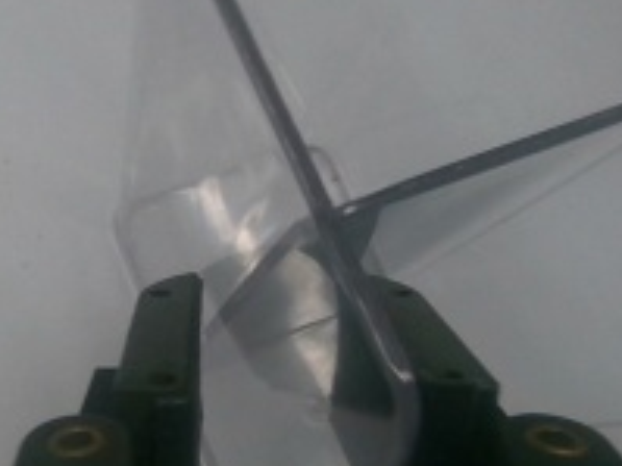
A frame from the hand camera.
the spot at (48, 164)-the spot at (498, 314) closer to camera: the spot at (48, 164)
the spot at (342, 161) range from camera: 19 cm
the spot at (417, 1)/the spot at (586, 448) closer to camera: the spot at (586, 448)
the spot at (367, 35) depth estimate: 20 cm
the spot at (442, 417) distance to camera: 7 cm
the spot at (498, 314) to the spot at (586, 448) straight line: 12 cm
